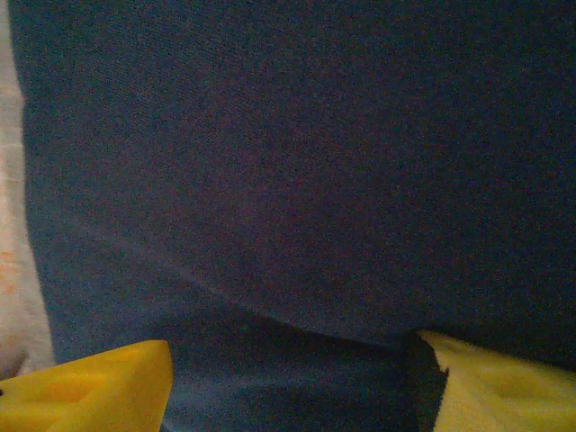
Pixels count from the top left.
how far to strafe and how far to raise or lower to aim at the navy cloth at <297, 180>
0.2cm right; 4.1cm up
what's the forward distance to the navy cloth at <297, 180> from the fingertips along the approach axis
approximately 1.7cm
